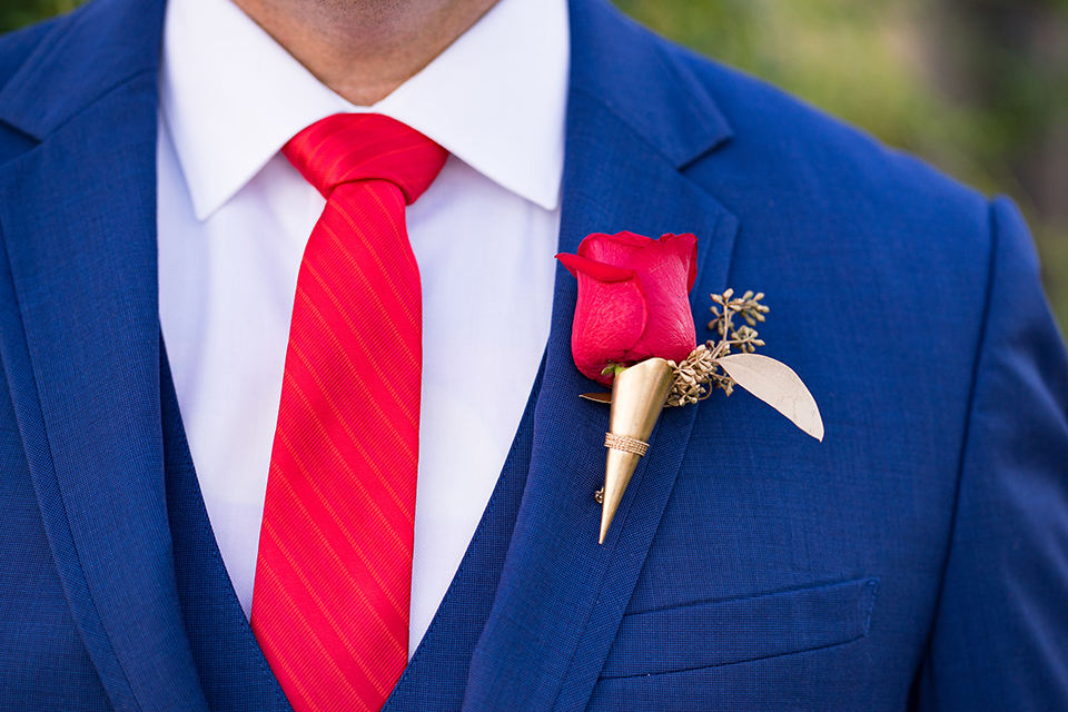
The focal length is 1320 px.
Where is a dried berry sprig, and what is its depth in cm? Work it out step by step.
Location: (710, 352)
Edge pixels: (679, 405), (759, 293)
Span in pixels = √((759 - 679)² + (405 - 293)²) = 138 px
Physical span ≈ 5.1 cm
Depth = focal length · physical span / span in pixels = 1320 · 5.1 / 138 = 48.8 cm
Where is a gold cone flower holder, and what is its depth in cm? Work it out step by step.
Location: (632, 427)
Edge pixels: (601, 543), (652, 358)
Span in pixels = √((652 - 601)² + (543 - 358)²) = 192 px
Physical span ≈ 6.6 cm
Depth = focal length · physical span / span in pixels = 1320 · 6.6 / 192 = 45.4 cm
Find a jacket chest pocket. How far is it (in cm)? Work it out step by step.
Location: (741, 630)
Edge pixels: (607, 656), (872, 605)
Span in pixels = √((872 - 607)² + (656 - 605)²) = 270 px
Physical span ≈ 9.8 cm
Depth = focal length · physical span / span in pixels = 1320 · 9.8 / 270 = 47.9 cm
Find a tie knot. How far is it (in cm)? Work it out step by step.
Location: (366, 154)
Edge pixels: (284, 147), (444, 160)
Span in pixels = √((444 - 284)² + (160 - 147)²) = 161 px
Physical span ≈ 6.4 cm
Depth = focal length · physical span / span in pixels = 1320 · 6.4 / 161 = 52.5 cm
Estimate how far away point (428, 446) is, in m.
0.499
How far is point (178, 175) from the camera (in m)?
0.536
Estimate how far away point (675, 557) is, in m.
0.482
